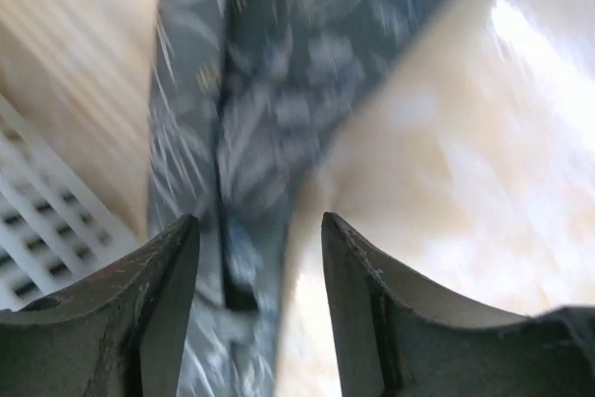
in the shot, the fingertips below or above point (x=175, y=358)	above
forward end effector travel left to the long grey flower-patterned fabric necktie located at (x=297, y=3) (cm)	3.6
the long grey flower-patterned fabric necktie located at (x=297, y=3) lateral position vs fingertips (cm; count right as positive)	+1.2
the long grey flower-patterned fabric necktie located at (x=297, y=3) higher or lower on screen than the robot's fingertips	higher
